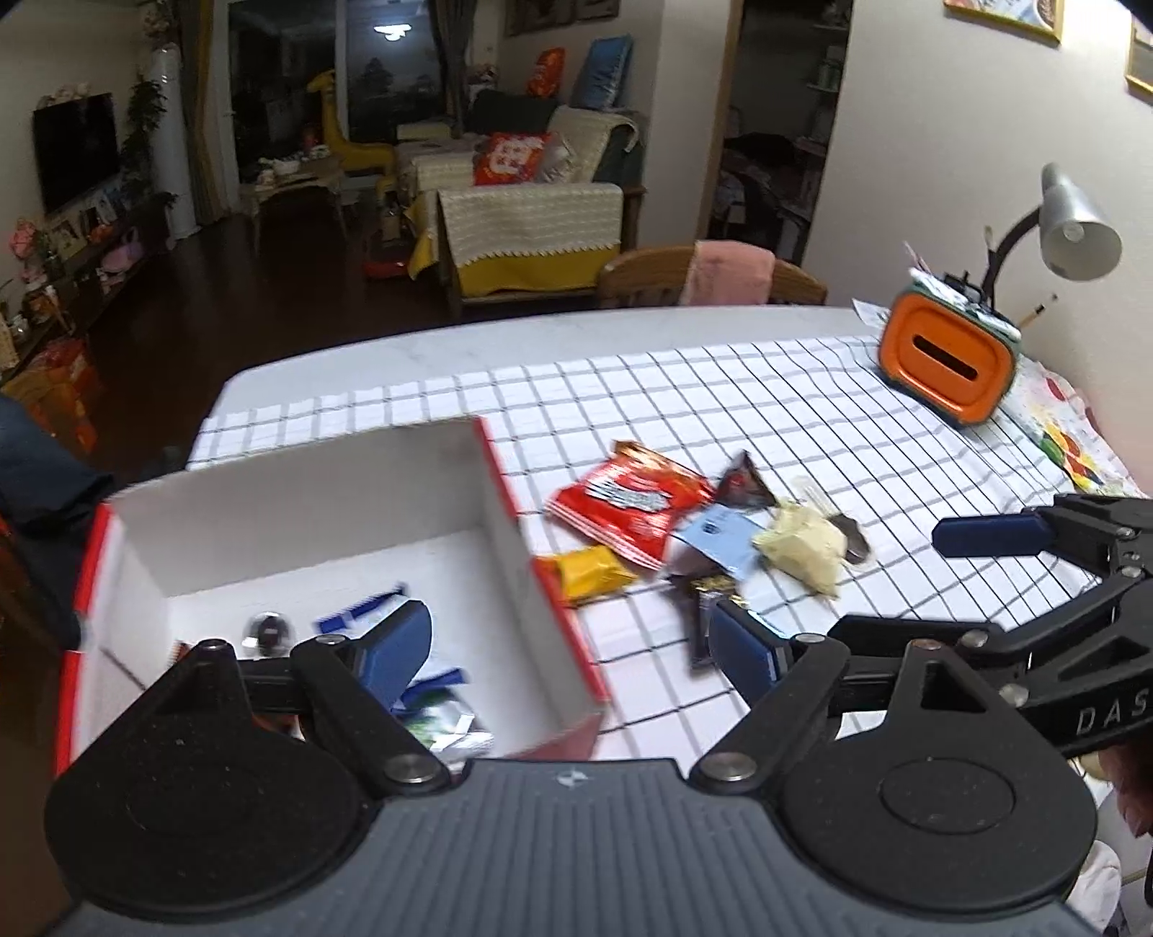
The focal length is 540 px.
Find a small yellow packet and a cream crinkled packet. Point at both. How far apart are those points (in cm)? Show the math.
Small yellow packet: pixel (588, 572), depth ≈ 37.0 cm
Cream crinkled packet: pixel (800, 543), depth ≈ 38.2 cm
Gap in the image plane ≈ 16.3 cm
Depth gap = 38.2 − 37.0 = 1.2 cm
Distance = √(gap in the image plane² + depth gap²) = √(16.3² + 1.2²) = 16.3 cm
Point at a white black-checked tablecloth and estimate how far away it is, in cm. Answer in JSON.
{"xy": [793, 403], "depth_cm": 58.8}
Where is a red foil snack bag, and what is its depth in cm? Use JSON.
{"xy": [630, 504], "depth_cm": 41.3}
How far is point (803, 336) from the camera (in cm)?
71.9
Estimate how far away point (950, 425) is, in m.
0.591
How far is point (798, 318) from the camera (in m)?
0.768
